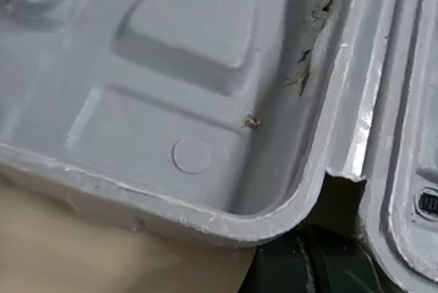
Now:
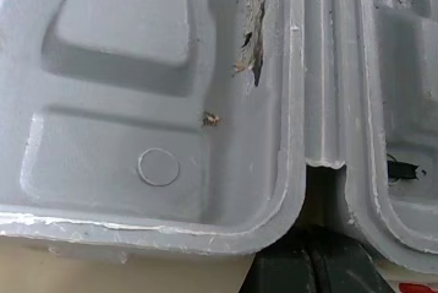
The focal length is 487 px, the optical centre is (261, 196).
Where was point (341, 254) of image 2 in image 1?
on the gripper
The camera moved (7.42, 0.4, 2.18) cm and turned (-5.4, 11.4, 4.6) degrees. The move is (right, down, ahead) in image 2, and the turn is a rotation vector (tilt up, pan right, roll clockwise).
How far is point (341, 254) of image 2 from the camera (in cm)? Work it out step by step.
Match in image 1: it moves with the camera, so can't triangulate
Estimated depth ≈ 8.0 cm
